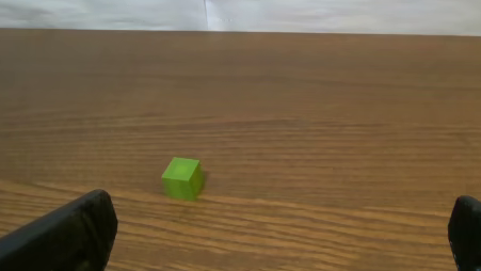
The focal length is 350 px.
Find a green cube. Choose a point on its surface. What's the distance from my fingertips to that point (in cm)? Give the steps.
Where the fingertips would meet: pixel (281, 213), depth ~ 9.9 cm
Green cube: pixel (182, 176), depth ~ 31.4 cm
Ahead = object depth - fingertip depth = 31.4 - 9.9 = 21.5 cm
Right of the fingertips ~ -8.8 cm
Down from the fingertips ~ 3.3 cm
Total distance = sqrt(ahead**2 + right**2 + down**2) = sqrt(21.5**2 + (-8.8)**2 + 3.3**2) = 23.5 cm
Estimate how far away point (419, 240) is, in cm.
27.7
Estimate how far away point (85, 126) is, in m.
0.421
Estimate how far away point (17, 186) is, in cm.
34.2
